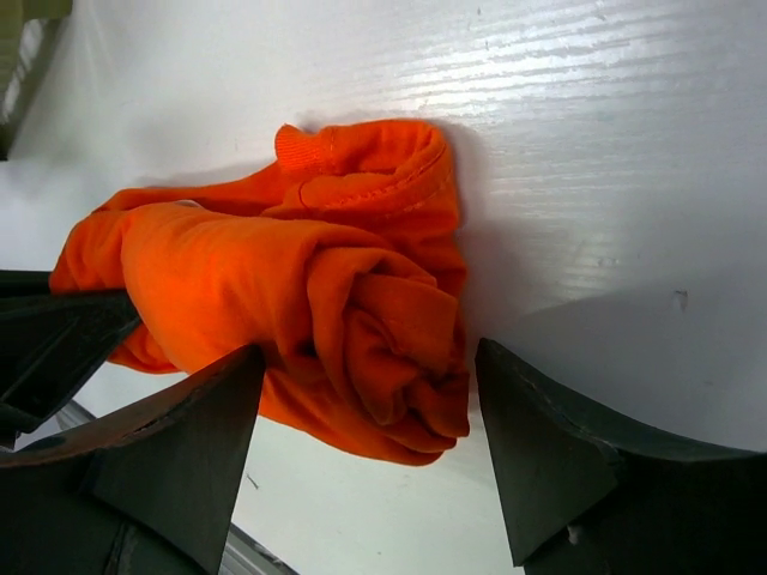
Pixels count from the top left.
left/right distance from the fingertips to the cloth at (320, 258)
Tell me briefly.
1.2 centimeters left, more or less.
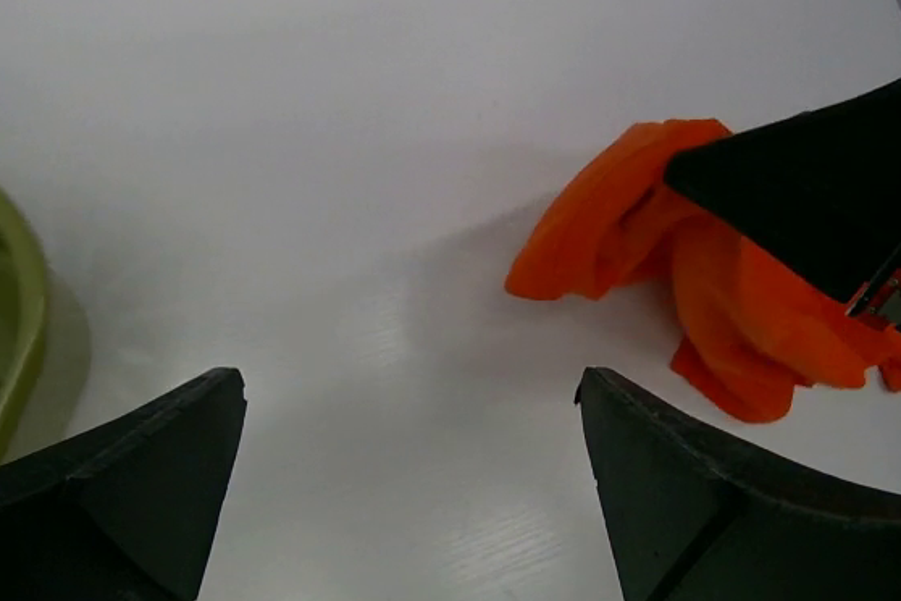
left/right distance from the fingertips to the cloth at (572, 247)
Tell me briefly.
7.1 centimeters right, more or less.
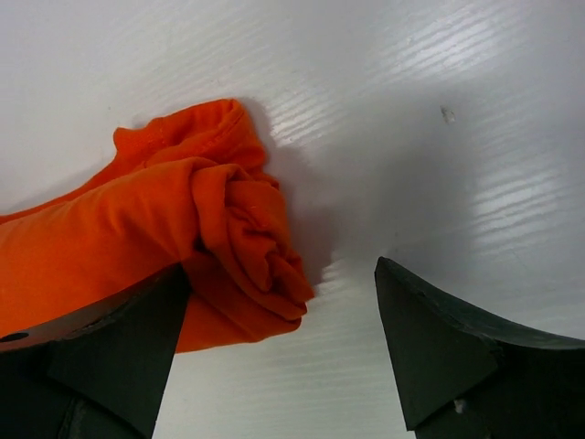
left/right distance from the fingertips to the cloth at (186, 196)
Tell me briefly.
3.3 centimeters left, more or less.
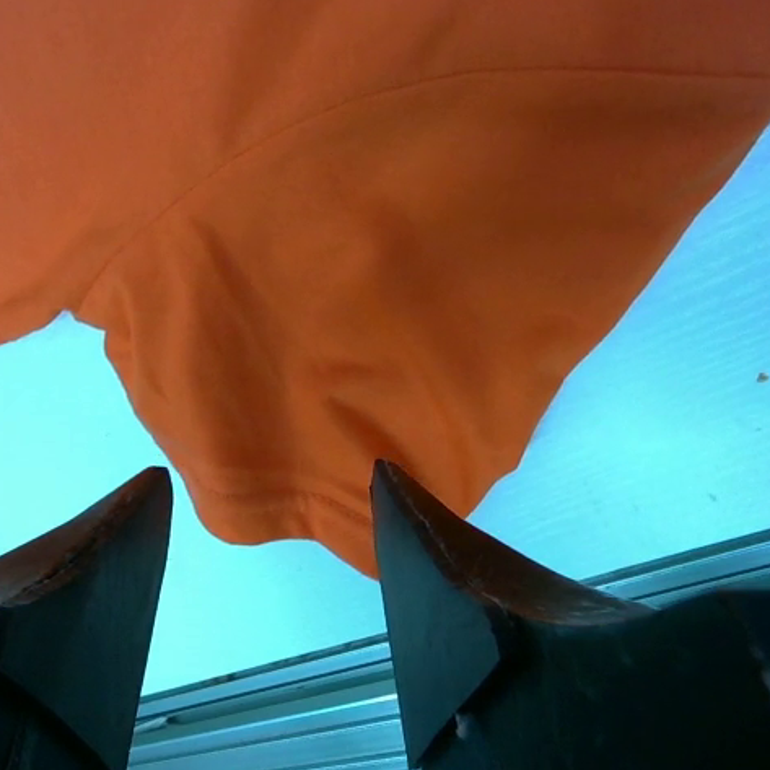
left/right distance from the fingertips to the orange-red t-shirt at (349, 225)
Tell me briefly.
2.2 centimeters right, more or less.
